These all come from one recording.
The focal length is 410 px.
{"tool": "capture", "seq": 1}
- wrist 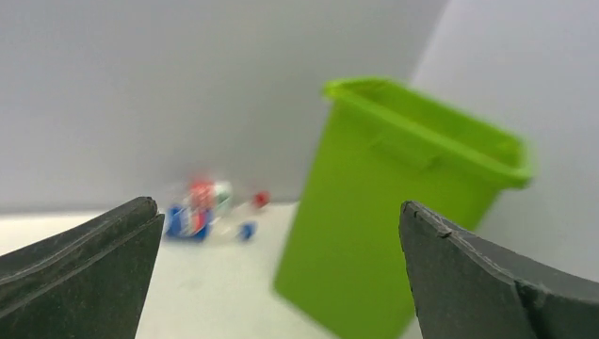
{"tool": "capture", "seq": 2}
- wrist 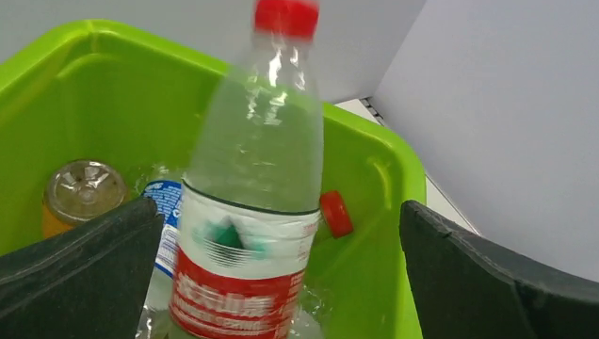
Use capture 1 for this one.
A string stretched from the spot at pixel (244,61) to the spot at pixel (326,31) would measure 0.183 m.
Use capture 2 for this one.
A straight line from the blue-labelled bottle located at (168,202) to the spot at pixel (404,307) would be 0.177 m long.
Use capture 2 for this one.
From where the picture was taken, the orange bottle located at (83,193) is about 0.311 m away.
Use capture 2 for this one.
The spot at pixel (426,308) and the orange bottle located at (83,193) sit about 0.280 m from each other.
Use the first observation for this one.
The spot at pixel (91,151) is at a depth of 0.687 m.
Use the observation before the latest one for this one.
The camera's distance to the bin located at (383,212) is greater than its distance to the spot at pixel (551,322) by 0.510 m.
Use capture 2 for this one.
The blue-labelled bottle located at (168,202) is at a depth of 0.298 m.
